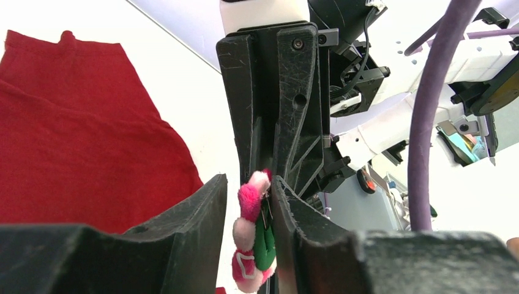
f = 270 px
Would the hand remain short of the garment at (98, 168) following a 4.7 cm forward move along its axis? Write 1 for yes and 0 for no.
=> 1
How far to the side of the end effector does the garment at (98, 168) lie? A rough figure will do.
=> 19 cm to the left
